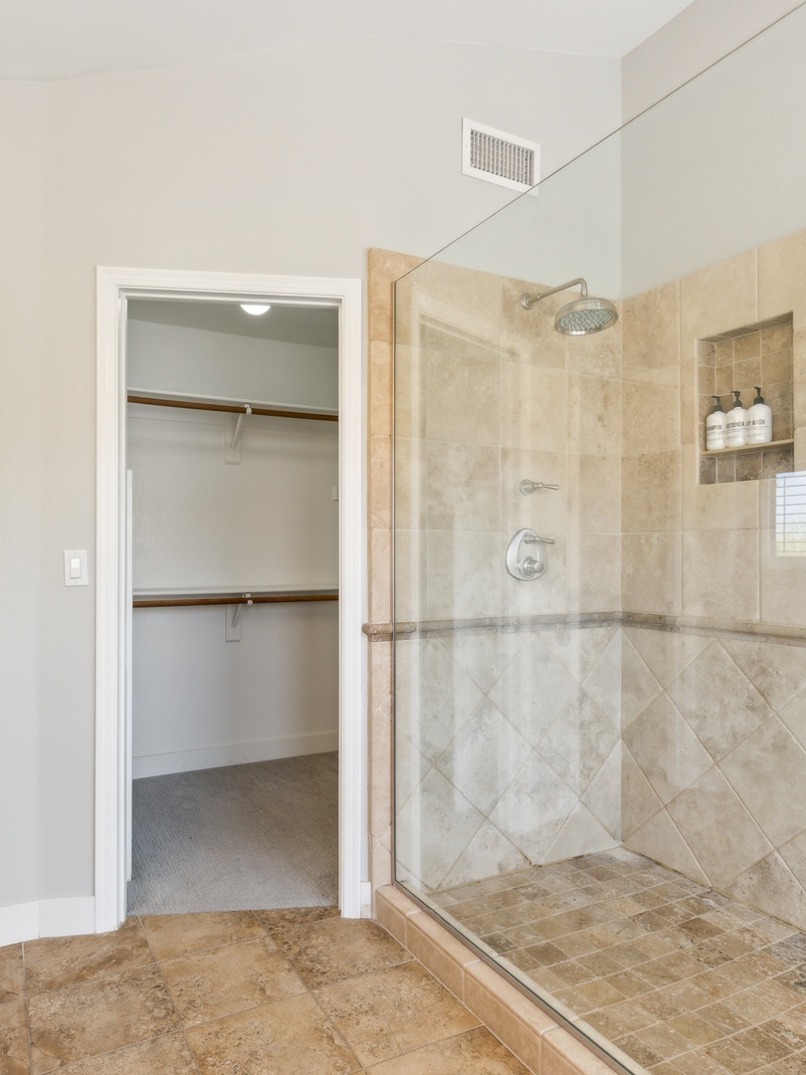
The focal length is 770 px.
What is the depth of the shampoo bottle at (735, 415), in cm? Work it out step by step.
Endpoints: (736, 390), (735, 447)
Physical size ~ 11.6 cm
Apparent size = sqrt((736 - 735)**2 + (447 - 390)**2) = 57 px
Distance from the camera = focal length * physical size / apparent size = 770 * 11.6 / 57 = 156.7 cm
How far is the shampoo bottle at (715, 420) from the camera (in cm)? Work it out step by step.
Endpoints: (715, 396), (715, 450)
Physical size ~ 11.4 cm
Apparent size = 450 - 396 = 54 px
Distance from the camera = focal length * physical size / apparent size = 770 * 11.4 / 54 = 162.6 cm
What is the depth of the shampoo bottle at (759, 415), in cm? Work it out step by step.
Endpoints: (760, 387), (759, 443)
Physical size ~ 11.2 cm
Apparent size = sqrt((760 - 759)**2 + (443 - 387)**2) = 56 px
Distance from the camera = focal length * physical size / apparent size = 770 * 11.2 / 56 = 154.0 cm
